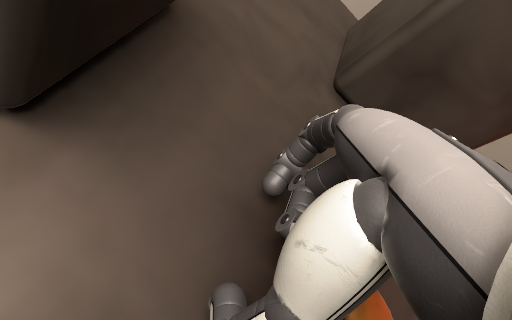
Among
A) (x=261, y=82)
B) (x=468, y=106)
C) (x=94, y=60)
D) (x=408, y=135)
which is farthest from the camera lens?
(x=468, y=106)

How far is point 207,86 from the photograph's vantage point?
0.180 m

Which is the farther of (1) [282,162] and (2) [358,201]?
(1) [282,162]

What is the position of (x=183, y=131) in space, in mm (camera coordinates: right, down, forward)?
(-34, -13, 157)

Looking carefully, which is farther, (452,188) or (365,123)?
(365,123)

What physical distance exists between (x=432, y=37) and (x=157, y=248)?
212 mm

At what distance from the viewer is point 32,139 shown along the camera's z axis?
0.114 meters

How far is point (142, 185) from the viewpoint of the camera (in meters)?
0.132

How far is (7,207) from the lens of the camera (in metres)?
0.101

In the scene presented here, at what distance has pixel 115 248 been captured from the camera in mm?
115

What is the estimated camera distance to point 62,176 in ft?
0.377

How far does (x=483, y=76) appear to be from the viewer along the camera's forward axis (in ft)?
0.734

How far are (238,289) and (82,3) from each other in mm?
105

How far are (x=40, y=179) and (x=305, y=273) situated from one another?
91 mm

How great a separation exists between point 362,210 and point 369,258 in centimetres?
1.0

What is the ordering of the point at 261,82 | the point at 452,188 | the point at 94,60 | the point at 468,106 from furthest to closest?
the point at 468,106
the point at 261,82
the point at 94,60
the point at 452,188

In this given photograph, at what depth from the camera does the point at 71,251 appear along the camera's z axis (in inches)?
4.20

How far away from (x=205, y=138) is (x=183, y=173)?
0.025m

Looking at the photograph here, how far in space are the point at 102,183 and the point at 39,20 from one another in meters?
0.059

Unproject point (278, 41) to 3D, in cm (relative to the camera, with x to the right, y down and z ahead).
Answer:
(1.7, -9.0, 25.1)

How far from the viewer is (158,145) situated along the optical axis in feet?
0.474

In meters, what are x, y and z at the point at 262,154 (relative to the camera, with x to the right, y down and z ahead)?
(0.004, -0.003, 0.184)

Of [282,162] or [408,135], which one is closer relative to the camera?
[408,135]
